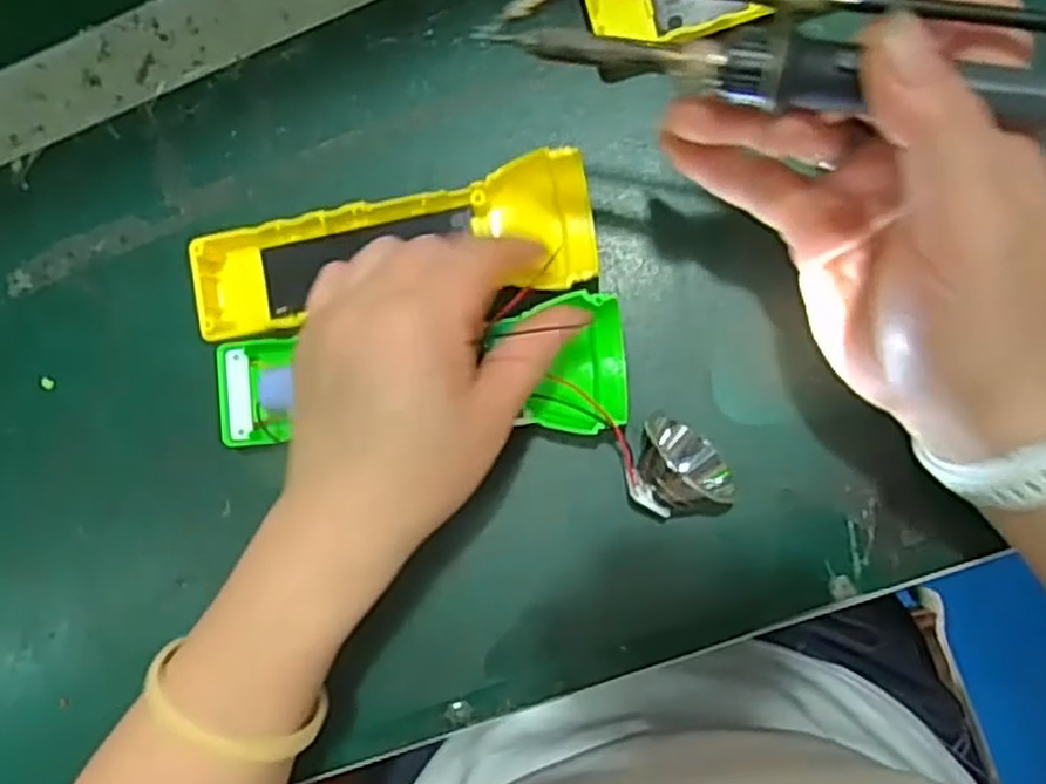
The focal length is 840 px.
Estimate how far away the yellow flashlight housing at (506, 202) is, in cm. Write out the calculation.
Opposite edges: (190, 274), (592, 212)
Physical size ≈ 16.4 cm
Size in the image = √((592 - 190)² + (274 - 212)²) = 407 px
Distance = focal length × physical size / size in the image = 840 × 16.4 / 407 = 33.8 cm
